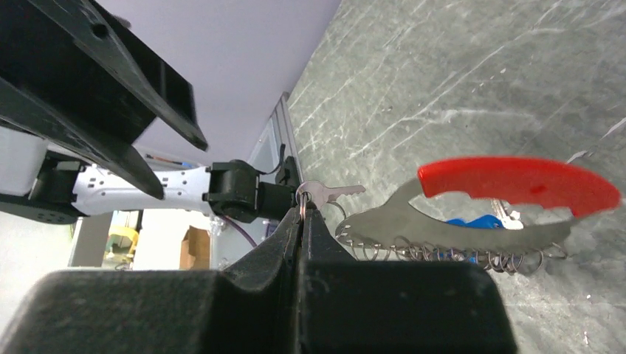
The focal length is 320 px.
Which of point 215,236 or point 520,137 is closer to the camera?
point 520,137

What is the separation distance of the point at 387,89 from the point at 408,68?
39 mm

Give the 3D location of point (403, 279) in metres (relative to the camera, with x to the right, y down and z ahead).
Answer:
(0.009, 0.011, 0.033)

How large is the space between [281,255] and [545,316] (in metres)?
0.219

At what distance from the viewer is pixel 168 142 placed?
0.777 meters

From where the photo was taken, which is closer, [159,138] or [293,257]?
[293,257]

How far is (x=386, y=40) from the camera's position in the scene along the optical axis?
444mm

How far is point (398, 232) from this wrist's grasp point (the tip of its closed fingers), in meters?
0.047

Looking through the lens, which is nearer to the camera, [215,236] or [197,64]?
[197,64]

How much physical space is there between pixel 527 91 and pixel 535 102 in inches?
0.51

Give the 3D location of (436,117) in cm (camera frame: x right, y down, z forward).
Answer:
(12.4, -6.1, 33.6)

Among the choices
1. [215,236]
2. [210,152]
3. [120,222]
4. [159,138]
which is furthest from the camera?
[120,222]

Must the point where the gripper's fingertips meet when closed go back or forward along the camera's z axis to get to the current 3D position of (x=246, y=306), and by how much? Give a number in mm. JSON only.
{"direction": "back", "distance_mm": 104}

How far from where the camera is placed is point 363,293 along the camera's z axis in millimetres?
32

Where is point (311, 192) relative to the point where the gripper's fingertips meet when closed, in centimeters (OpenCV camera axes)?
(0.2, -1.0, 0.5)

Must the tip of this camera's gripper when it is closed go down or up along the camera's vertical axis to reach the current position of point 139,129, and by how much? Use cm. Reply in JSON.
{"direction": "up", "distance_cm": 5.1}

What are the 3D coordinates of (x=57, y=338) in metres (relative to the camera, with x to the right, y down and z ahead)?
(-0.024, 0.015, 0.029)

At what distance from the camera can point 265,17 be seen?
0.611 metres

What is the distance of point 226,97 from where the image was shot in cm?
72.6

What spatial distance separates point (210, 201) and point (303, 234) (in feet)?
1.299

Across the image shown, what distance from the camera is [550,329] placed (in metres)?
0.211

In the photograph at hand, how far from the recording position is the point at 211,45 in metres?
0.632

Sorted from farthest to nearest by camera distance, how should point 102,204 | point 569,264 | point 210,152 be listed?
point 210,152
point 102,204
point 569,264

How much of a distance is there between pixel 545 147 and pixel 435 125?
113mm

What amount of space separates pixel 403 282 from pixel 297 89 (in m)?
0.689

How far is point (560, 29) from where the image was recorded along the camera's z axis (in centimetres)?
24.6

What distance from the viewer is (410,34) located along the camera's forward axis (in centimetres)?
40.3
